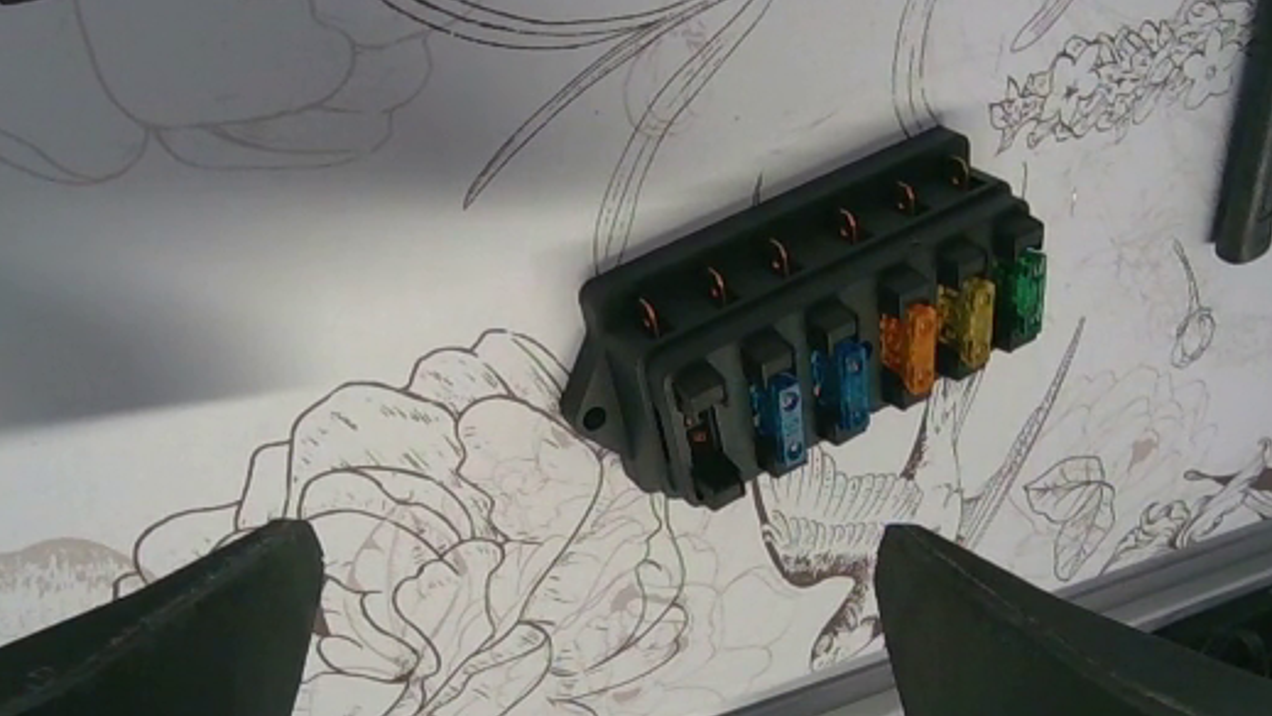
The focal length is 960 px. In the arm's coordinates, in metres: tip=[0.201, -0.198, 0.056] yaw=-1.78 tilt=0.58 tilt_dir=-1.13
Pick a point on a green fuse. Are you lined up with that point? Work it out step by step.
Green fuse: pixel (1023, 280)
Going straight down, the gripper lands at: (453, 394)
Offset right in the picture ≈ 0.115 m
Offset up in the picture ≈ 0.014 m
Picture right, in the arm's axes = (cos(yaw), sin(yaw)) = (cos(-1.78), sin(-1.78)) = (-0.208, -0.978)
Picture up, in the arm's axes = (-sin(yaw), cos(yaw)) = (0.978, -0.208)
Move = offset right * picture right + offset up * picture up = 0.115 * (-0.208, -0.978) + 0.014 * (0.978, -0.208) = (-0.010, -0.115) m
New position = tip + move = (0.201, -0.198) + (-0.010, -0.115) = (0.191, -0.313) m
Distance to move = sqrt((-0.010)^2 + (-0.115)^2) = 0.115 m
Lined up (within 0.02 m)? 0.115 >= 0.02, so no
